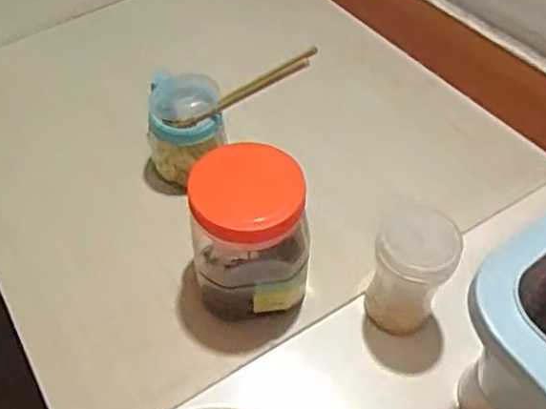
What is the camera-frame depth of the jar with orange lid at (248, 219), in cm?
55.1
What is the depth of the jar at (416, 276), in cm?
52.9
